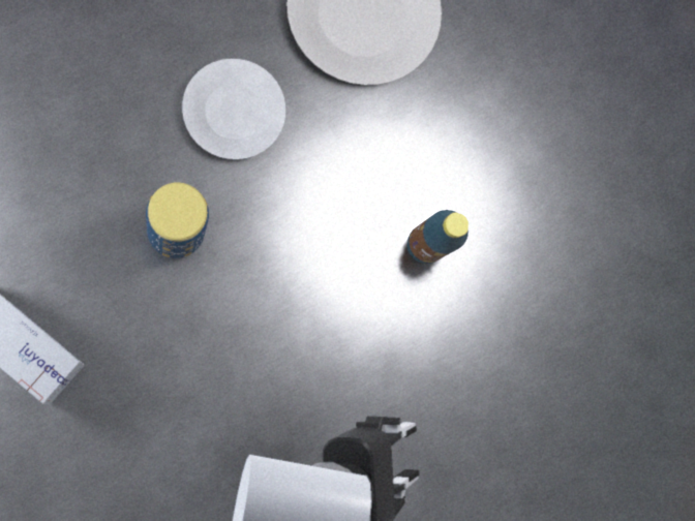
Q1. Are the camera and the box @ (12,341) separated by more than 260 centimetres?
A1. no

Q2. What depth does the camera see the plate @ (234,109) at? I need it in cm. Roughly is fine. Say it as you would aloud.
A2. one hundred fifty centimetres

Q3. What's nearer the camera in this picture, the spot at (362,0) or the jar @ (176,219)?
A3. the jar @ (176,219)

Q4. camera to the bottle @ (437,236) distance pls
I need it in cm. Roughly is fine. Say it as you would aloud.
A4. one hundred thirty-nine centimetres

Q5. The spot at (77,293) is how far from the camera? I need it in cm. Roughly is fine. Say it as you would aloud.
A5. one hundred forty-three centimetres

Q6. camera to the spot at (248,440) distance pls
I need it in cm. Roughly is fine. Say it as you would aloud.
A6. one hundred forty-four centimetres

Q7. The spot at (234,69): more than 80 centimetres from the lens or not?
A7. yes

Q8. Quick one: depth of the spot at (217,111)? I need it in cm. Roughly is fine. Say it as you would aloud.
A8. one hundred forty-nine centimetres

